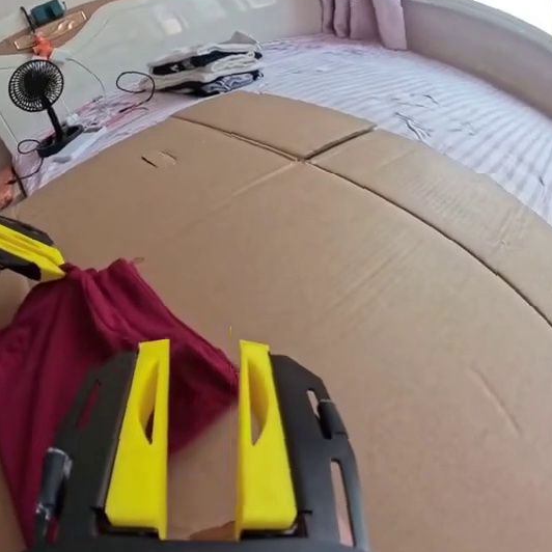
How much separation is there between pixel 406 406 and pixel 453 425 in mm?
61

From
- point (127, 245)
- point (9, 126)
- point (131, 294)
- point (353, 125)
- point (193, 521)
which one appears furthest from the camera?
point (9, 126)

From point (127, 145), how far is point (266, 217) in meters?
0.632

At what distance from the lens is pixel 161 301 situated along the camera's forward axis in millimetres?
378

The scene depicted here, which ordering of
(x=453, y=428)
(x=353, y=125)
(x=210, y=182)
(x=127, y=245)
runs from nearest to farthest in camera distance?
1. (x=453, y=428)
2. (x=127, y=245)
3. (x=210, y=182)
4. (x=353, y=125)

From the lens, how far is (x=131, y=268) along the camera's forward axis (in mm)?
370

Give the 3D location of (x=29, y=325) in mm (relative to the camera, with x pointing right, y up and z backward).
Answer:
(-353, -54, -317)

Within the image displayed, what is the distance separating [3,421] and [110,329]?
0.201 m

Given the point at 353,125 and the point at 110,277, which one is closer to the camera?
the point at 110,277

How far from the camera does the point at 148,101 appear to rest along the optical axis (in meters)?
1.172

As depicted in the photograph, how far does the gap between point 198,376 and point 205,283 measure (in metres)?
0.167

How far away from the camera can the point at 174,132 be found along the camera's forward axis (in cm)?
83.1

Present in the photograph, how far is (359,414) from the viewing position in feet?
0.901

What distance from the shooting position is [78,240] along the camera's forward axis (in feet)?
1.637

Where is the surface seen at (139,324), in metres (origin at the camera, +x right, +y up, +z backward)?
(-0.157, -0.052, -0.308)

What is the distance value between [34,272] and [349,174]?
580mm

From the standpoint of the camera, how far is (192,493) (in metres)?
0.216

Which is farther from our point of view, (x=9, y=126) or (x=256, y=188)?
(x=9, y=126)

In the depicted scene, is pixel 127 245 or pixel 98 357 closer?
pixel 98 357

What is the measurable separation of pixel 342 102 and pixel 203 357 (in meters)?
1.029

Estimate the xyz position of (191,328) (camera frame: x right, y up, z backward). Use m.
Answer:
(-0.096, -0.059, -0.321)

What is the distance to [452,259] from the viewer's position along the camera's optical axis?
425 millimetres

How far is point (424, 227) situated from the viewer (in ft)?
1.549
